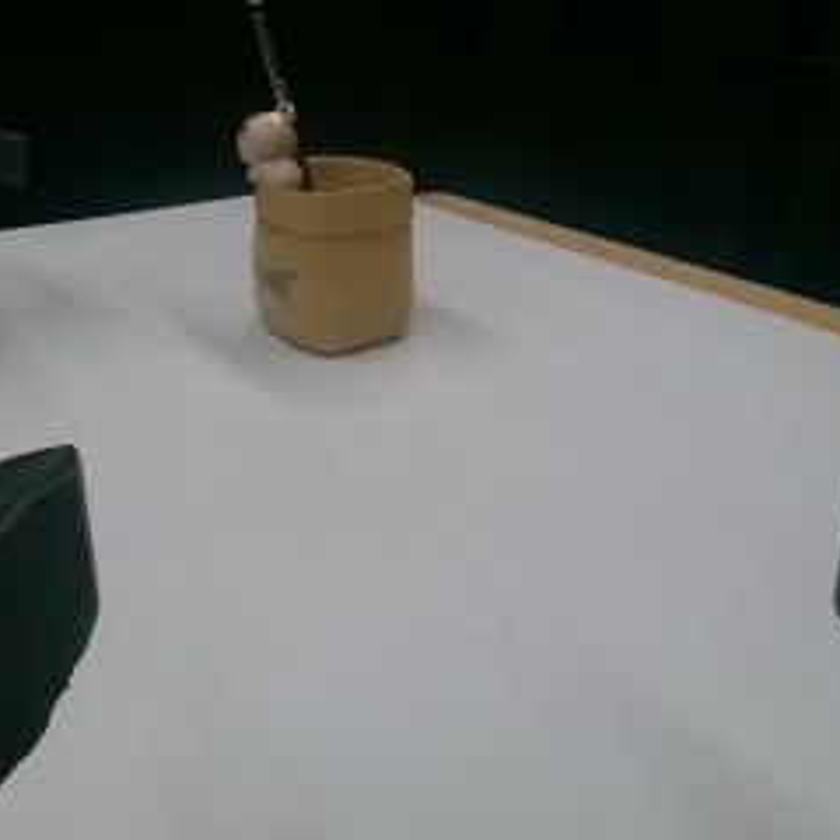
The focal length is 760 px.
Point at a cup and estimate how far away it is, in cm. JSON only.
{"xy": [330, 250], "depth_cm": 33.6}
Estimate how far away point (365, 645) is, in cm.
20.0
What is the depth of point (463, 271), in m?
0.477
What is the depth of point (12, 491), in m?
0.075
